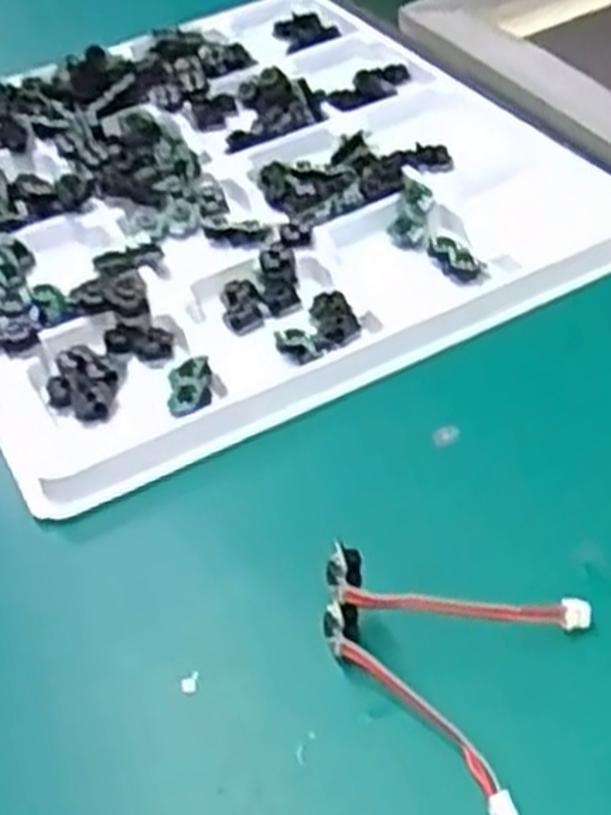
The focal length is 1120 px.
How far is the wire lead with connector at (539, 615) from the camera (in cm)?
33.6
